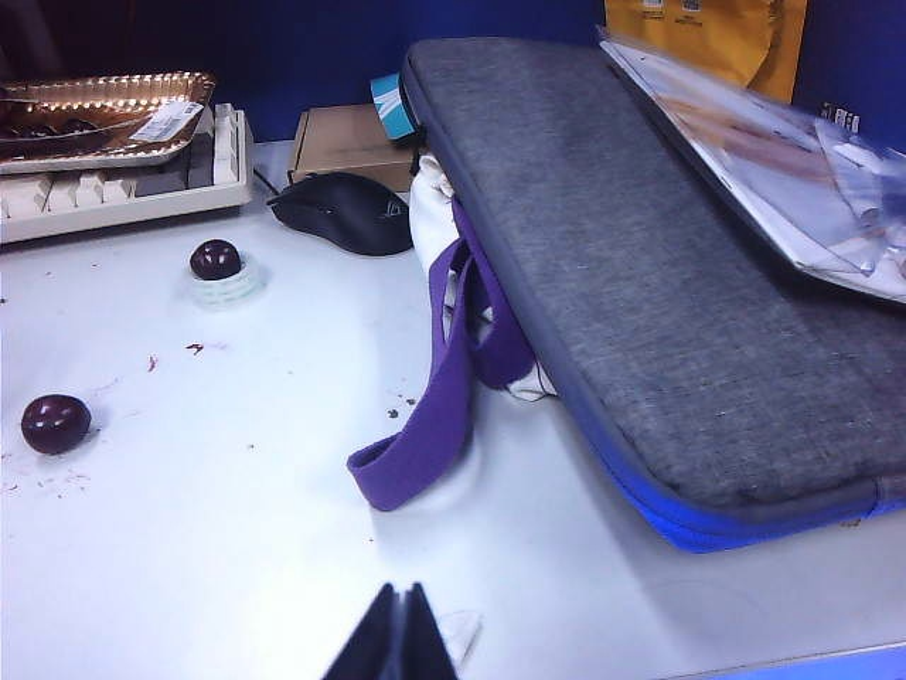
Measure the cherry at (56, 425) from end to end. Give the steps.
Physical span ≈ 2.8 cm
Edge pixels: (49, 396), (63, 452)
Span in pixels = √((63 - 49)² + (452 - 396)²) = 58 px
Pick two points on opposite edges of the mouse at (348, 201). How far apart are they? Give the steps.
Physical span ≈ 5.4 cm
Edge pixels: (332, 242), (359, 176)
Span in pixels = √((359 - 332)² + (242 - 176)²) = 71 px
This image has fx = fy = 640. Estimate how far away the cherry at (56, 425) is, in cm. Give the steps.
Depth = focal length × physical span / span in pixels = 640 × 2.8 / 58 = 30.9 cm
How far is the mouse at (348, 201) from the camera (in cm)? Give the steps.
Depth = focal length × physical span / span in pixels = 640 × 5.4 / 71 = 48.7 cm
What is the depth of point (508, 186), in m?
0.341
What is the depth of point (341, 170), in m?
0.535
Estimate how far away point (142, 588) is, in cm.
25.2
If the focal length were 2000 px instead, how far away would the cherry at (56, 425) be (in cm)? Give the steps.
Depth = focal length × physical span / span in pixels = 2000 × 2.8 / 58 = 96.6 cm
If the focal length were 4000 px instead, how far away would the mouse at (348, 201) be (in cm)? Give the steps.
Depth = focal length × physical span / span in pixels = 4000 × 5.4 / 71 = 304.2 cm
